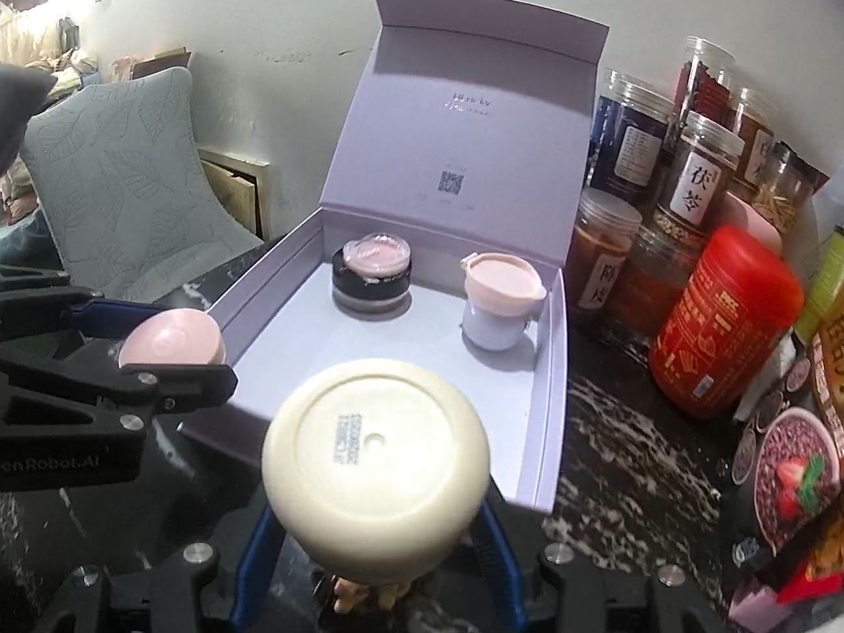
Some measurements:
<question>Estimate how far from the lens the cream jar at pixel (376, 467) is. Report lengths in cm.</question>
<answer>8.1 centimeters.</answer>
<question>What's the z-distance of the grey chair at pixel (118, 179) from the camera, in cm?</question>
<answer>64.4 centimeters.</answer>
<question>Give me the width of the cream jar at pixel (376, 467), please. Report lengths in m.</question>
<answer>0.049 meters.</answer>
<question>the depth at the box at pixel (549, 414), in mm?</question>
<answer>223 millimeters.</answer>
